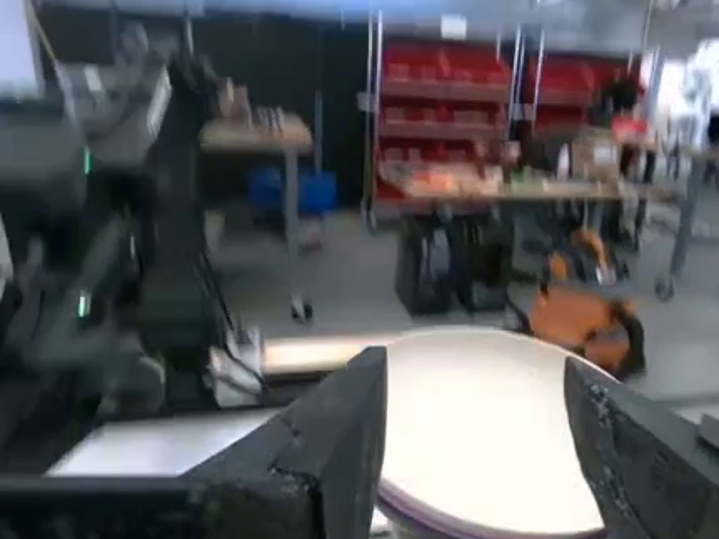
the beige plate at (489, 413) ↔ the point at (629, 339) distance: 210 cm
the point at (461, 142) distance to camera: 383 cm
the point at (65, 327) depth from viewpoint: 32 cm
